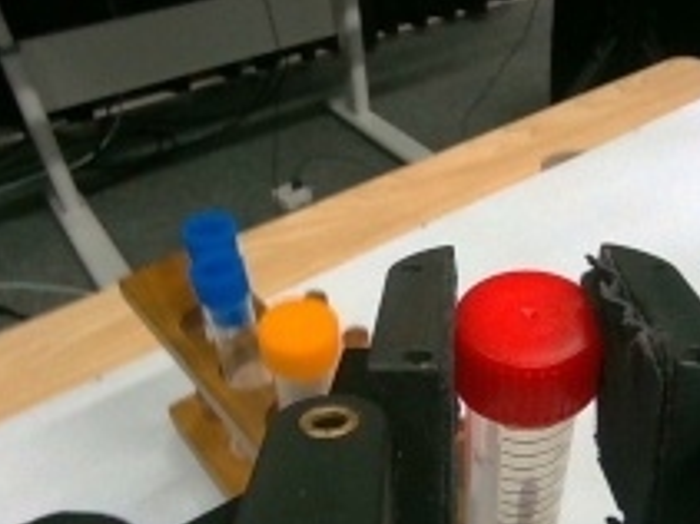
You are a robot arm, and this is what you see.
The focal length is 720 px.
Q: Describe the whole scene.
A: A black gripper holds a clear tube with a red cap and graduation marks over a table. Behind it, a wooden rack holds tubes with blue and orange caps. Metal legs and cables are visible on the dark floor in the background.
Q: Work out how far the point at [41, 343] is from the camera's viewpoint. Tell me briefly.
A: I'd say 0.428 metres.
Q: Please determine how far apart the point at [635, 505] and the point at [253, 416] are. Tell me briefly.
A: It comes to 0.157 metres.
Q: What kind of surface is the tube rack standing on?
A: A wooden table with a white covering
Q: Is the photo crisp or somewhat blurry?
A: The photo is somewhat blurry, with soft detail throughout.
